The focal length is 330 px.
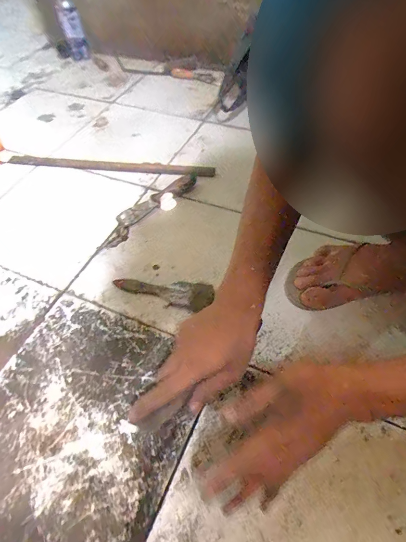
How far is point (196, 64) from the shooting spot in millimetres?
1043

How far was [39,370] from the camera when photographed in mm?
494

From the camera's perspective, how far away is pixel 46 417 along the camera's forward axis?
453 mm

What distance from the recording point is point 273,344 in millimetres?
502

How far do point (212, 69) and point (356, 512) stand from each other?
115.5 cm

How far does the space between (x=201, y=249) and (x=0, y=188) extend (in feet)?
1.623

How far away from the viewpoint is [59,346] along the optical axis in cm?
51.8

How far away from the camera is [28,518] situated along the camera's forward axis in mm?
386

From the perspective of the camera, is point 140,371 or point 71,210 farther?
point 71,210

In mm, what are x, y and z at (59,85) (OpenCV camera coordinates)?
(-500, -644, 1140)

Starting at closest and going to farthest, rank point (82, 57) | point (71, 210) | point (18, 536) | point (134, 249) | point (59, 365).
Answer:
1. point (18, 536)
2. point (59, 365)
3. point (134, 249)
4. point (71, 210)
5. point (82, 57)

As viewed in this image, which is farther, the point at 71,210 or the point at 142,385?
the point at 71,210

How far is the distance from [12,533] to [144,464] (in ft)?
0.528

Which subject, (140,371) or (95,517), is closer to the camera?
(95,517)

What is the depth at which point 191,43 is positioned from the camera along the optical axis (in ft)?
3.470

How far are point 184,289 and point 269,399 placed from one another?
21.8 centimetres

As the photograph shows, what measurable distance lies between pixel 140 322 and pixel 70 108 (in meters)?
0.779

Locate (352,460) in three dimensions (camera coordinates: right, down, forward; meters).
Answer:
(0.186, 0.235, 0.407)

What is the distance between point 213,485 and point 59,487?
0.619 ft

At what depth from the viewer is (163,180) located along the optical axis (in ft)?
2.423

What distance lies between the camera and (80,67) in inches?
46.67

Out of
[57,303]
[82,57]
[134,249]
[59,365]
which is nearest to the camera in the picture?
[59,365]

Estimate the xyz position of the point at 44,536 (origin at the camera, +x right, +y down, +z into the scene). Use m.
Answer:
(-0.182, 0.304, 0.375)
